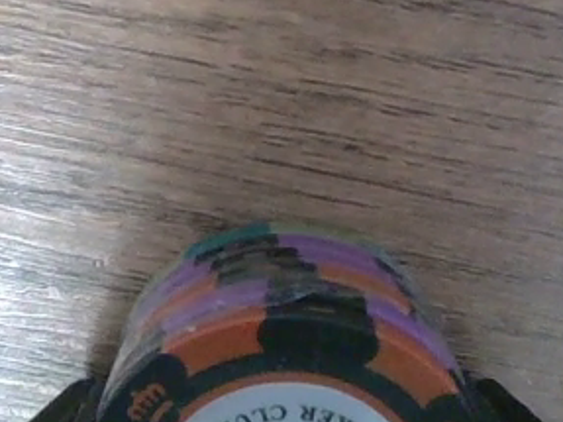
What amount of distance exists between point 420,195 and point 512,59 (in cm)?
1.8

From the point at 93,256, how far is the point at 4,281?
1.1cm

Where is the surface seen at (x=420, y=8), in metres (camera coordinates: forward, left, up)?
(0.080, -0.015, 0.021)

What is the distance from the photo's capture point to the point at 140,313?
0.280 ft

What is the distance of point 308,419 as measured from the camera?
0.074m

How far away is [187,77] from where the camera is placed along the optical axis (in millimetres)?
83

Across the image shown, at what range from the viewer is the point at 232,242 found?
86 millimetres

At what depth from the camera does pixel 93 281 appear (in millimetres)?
92

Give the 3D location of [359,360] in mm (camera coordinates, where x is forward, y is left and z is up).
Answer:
(71, -7, -14)

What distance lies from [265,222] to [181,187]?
10mm

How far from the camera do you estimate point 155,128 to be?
8.5 centimetres

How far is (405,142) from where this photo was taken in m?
0.085

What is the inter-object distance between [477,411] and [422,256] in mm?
18

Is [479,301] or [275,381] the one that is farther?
[479,301]

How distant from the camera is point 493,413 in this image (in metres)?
0.083

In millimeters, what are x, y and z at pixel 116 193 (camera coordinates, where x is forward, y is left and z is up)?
(87, 19, 2)

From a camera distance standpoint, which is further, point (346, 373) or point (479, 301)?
point (479, 301)

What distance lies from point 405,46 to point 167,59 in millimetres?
26

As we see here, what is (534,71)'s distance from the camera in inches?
3.25
